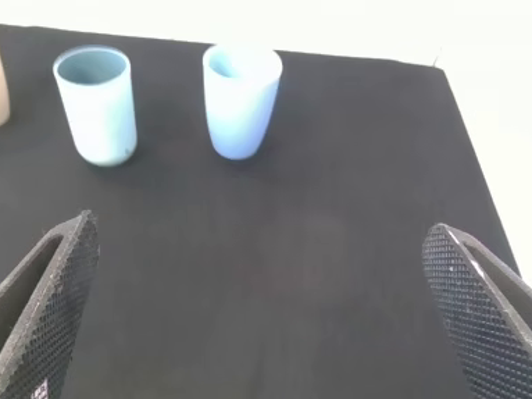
**Question:** Which way, left or right, should the view swing so the shot moves off the blue cup near (240, 100) and onto the teal cup near (96, 104)?
**Answer:** left

**Question:** Scanning the image like a line of English text, which would you come to first, the teal cup near (96, 104) or the blue cup near (240, 100)?
**Answer:** the teal cup

